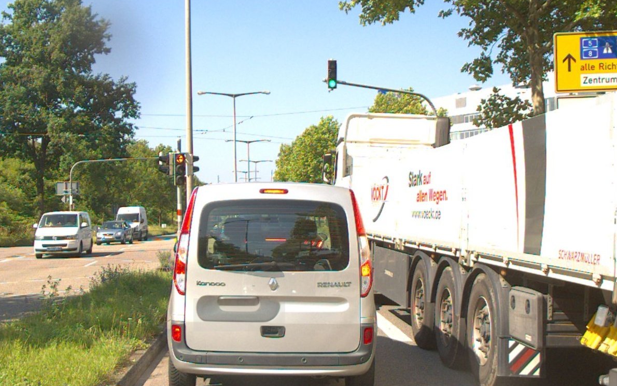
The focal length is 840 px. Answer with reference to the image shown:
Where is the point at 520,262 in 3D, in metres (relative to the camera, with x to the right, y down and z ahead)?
(1.65, 0.52, 6.61)

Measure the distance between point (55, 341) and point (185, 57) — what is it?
1802 cm

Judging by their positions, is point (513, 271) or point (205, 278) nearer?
point (205, 278)

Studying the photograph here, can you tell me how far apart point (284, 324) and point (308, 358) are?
0.32 metres

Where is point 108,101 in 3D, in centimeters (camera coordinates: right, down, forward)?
(-1786, -778, 7397)

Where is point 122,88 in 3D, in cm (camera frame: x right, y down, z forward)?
(-1690, -898, 7528)

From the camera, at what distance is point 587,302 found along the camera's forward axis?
6109mm

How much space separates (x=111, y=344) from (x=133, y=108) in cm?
6960

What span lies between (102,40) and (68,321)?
226ft

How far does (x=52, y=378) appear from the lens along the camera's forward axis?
20.1ft

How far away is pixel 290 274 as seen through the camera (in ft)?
21.8

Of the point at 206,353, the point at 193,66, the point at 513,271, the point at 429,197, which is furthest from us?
the point at 193,66

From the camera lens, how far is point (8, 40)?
70414 mm

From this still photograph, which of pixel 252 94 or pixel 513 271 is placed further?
pixel 252 94

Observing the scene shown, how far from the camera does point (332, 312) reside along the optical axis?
670cm

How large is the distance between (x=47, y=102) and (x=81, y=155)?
25.9 feet

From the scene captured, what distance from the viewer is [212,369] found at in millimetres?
6572

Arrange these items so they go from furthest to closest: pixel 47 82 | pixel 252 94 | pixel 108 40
pixel 108 40
pixel 47 82
pixel 252 94

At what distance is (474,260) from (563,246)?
2.14m

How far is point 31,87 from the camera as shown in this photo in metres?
67.1

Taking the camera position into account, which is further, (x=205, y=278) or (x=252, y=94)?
(x=252, y=94)

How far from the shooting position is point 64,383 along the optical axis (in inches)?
245

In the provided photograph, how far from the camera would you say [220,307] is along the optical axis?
6804mm
